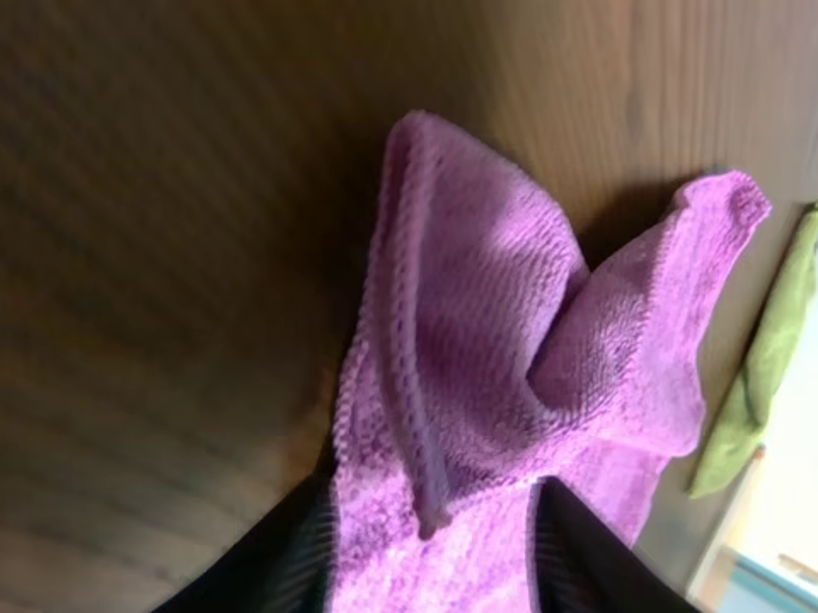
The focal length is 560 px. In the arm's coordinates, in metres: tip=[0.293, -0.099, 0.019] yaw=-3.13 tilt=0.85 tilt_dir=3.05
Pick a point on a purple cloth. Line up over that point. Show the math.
Purple cloth: pixel (520, 380)
Spot straight below the gripper: (307, 419)
Error right in the picture ~ 0.028 m
Error up in the picture ~ 0.011 m
Picture right, in the arm's axes = (cos(yaw), sin(yaw)) = (cos(-3.13), sin(-3.13)) = (-1.000, -0.012)
Picture up, in the arm's axes = (-sin(yaw), cos(yaw)) = (0.012, -1.000)
Move = error right * picture right + error up * picture up = 0.028 * (-1.000, -0.012) + 0.011 * (0.012, -1.000) = (-0.028, -0.011) m
Target = tip + move = (0.293, -0.099) + (-0.028, -0.011) = (0.265, -0.110) m
Length of the move = sqrt((-0.028)**2 + (-0.011)**2) = 0.030 m
Lined up before moving (within 0.02 m)? 0.030 >= 0.02, so no
